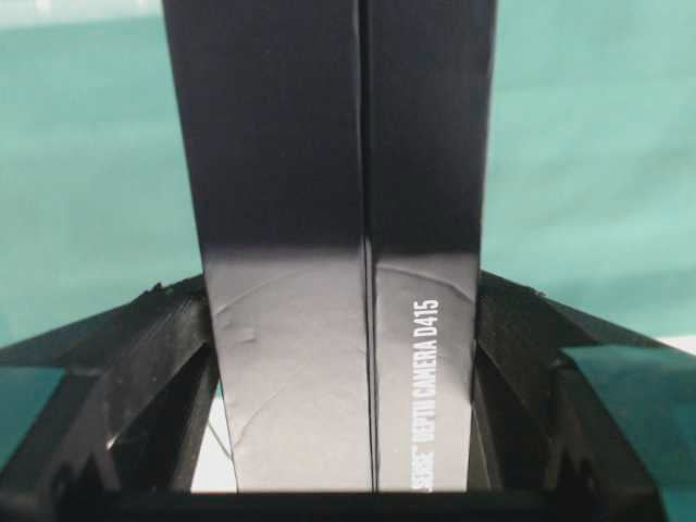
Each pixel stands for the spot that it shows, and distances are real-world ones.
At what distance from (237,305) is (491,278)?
0.054 meters

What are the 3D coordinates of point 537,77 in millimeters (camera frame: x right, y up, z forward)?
(126, 112, 433)

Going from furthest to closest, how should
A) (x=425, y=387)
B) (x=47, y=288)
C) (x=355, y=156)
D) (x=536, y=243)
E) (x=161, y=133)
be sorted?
(x=536, y=243) > (x=47, y=288) > (x=161, y=133) > (x=425, y=387) > (x=355, y=156)

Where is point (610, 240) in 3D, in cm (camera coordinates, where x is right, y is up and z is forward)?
(20.4, 1.2, 51.6)

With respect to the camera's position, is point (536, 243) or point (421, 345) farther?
point (536, 243)

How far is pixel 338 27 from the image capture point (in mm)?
113

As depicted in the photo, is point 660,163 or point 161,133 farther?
point 660,163

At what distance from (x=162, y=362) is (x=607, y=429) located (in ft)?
0.236

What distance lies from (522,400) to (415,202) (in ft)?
0.132

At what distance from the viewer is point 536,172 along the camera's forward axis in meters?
0.472

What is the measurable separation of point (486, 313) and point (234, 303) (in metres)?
0.049

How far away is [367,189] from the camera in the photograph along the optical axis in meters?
0.125

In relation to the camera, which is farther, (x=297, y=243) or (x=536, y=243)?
(x=536, y=243)

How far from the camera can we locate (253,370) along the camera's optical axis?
0.140 meters

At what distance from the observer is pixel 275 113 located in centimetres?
11.9

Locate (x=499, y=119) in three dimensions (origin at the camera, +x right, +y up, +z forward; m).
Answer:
(0.104, 0.088, 0.445)

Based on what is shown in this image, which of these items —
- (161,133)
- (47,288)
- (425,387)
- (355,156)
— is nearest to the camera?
(355,156)

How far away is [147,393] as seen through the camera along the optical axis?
0.375ft

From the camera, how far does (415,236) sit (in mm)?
130

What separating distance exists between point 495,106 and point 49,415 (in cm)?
39.3

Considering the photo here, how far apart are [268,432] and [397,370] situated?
0.100 ft

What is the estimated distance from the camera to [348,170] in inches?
4.87

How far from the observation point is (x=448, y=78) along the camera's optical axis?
0.385 ft
